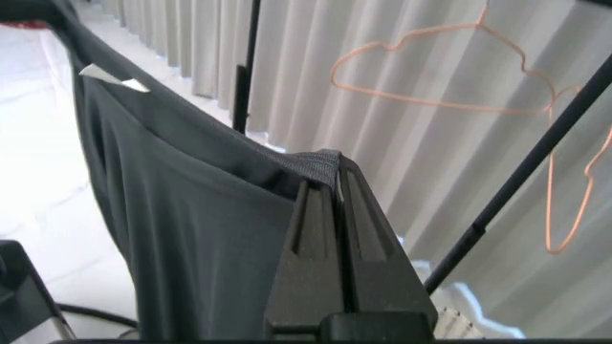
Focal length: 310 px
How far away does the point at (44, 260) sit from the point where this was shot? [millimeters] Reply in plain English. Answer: 1054 mm or so.
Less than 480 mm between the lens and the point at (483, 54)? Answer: No.
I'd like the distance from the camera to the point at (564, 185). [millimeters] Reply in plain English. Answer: Estimated at 916 mm.
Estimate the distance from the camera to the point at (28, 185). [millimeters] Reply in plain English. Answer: I'd estimate 1276 mm.
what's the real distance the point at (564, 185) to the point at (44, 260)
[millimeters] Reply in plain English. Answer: The distance is about 1709 mm.
